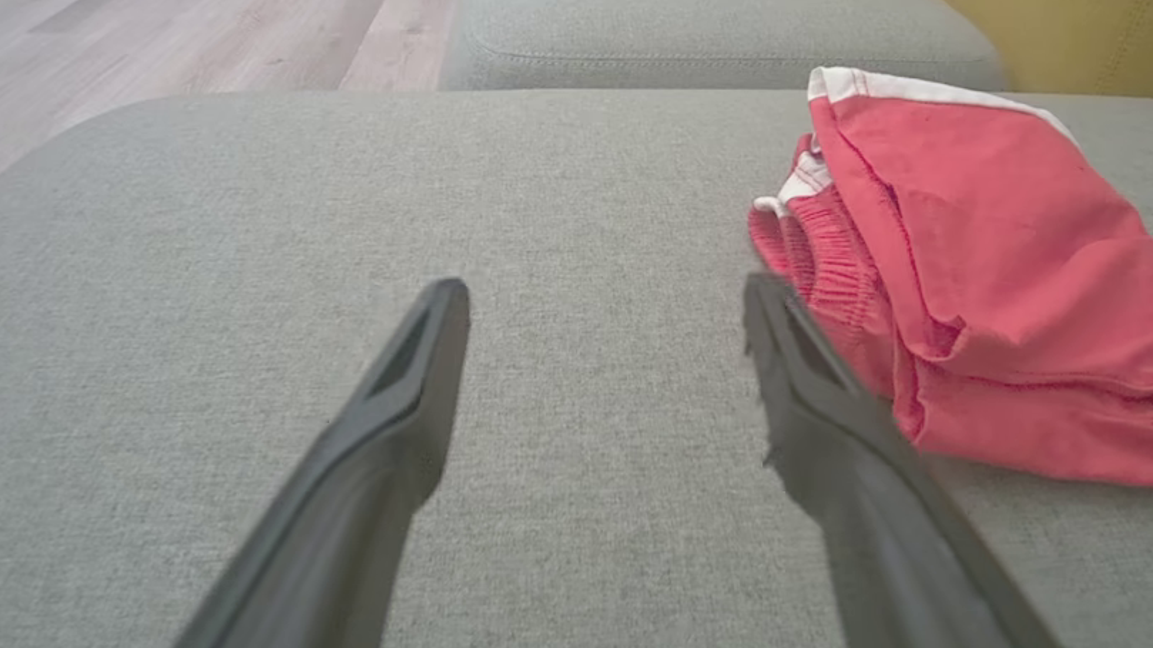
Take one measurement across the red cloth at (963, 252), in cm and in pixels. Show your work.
True size ≈ 19.1 cm
Opposite edges: (816, 71), (1152, 485)
Size in pixels = √((1152 - 816)² + (485 - 71)²) = 533 px
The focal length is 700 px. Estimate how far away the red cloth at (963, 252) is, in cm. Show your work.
Depth = focal length × true size / size in pixels = 700 × 19.1 / 533 = 25.1 cm
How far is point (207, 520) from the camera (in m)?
0.205
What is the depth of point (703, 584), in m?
0.197
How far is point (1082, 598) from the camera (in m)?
0.197
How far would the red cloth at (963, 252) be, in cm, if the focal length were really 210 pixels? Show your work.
Depth = focal length × true size / size in pixels = 210 × 19.1 / 533 = 7.5 cm
